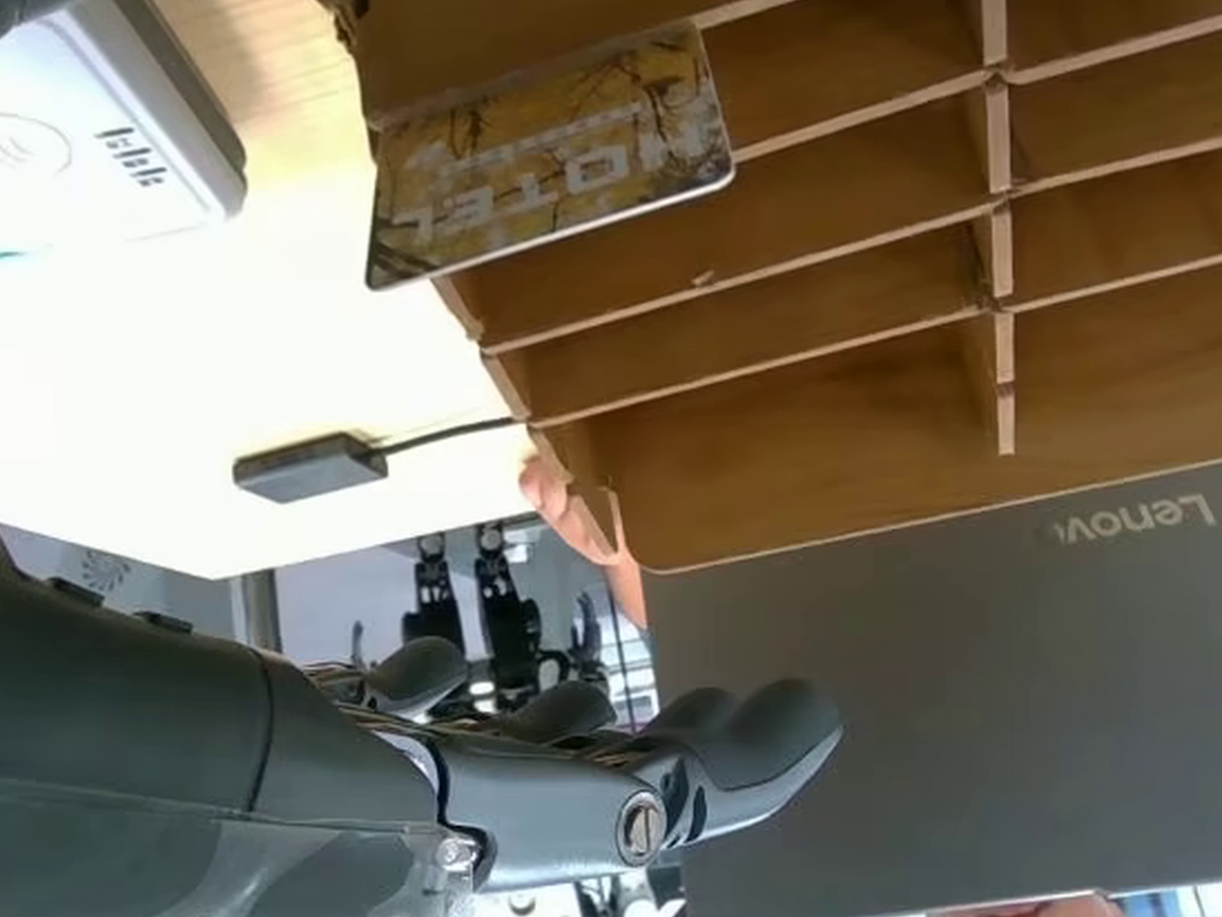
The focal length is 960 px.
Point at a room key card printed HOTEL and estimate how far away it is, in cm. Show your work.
Position in the image: (587, 146)
Edges: (376, 209), (718, 102)
Size in the image = sqrt((718 - 376)**2 + (209 - 102)**2) = 358 px
Actual size ~ 5.6 cm
Distance from the camera = focal length * actual size / size in the image = 960 * 5.6 / 358 = 15.0 cm
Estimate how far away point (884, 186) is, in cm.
18.8
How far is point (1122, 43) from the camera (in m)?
0.156
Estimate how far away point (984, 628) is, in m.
0.338
